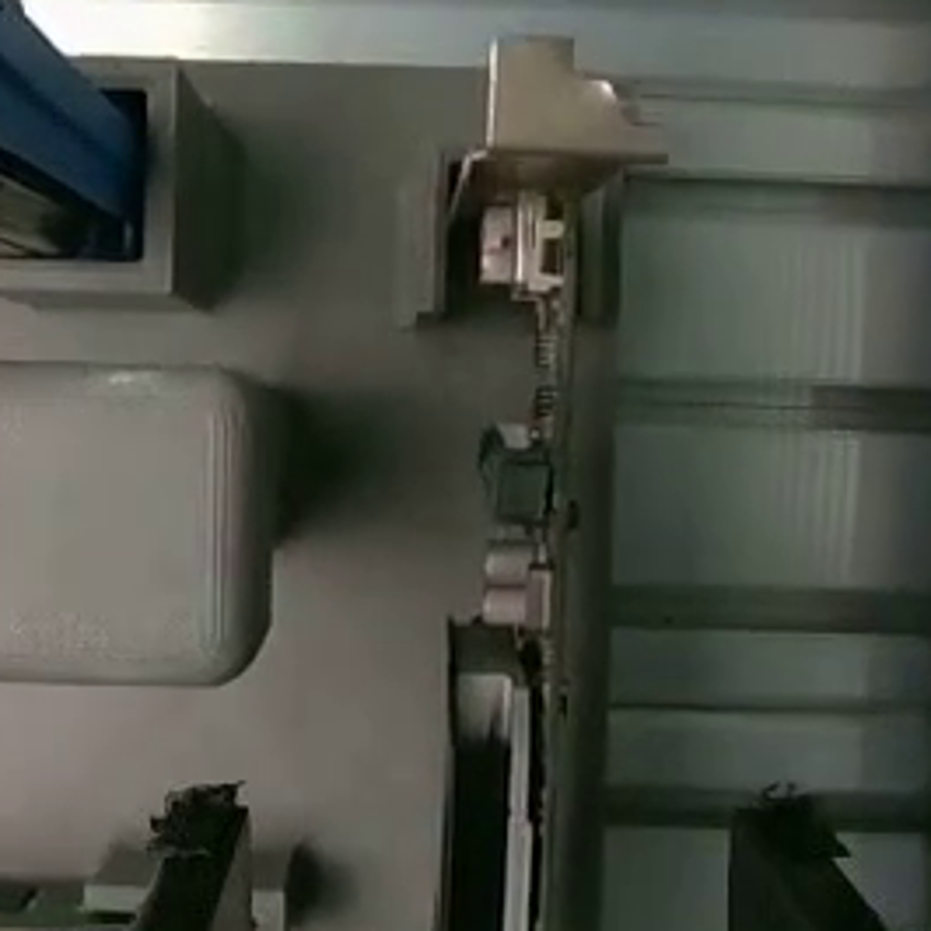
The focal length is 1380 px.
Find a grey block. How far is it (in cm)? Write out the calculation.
Position in the image: (110, 495)
Edges: (110, 369), (110, 684)
Apparent size = 684 - 369 = 315 px
True size ≈ 2.8 cm
Distance = focal length · true size / apparent size = 1380 · 2.8 / 315 = 12.3 cm
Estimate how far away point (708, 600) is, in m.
0.269
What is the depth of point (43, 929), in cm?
24.0
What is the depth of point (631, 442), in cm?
26.8
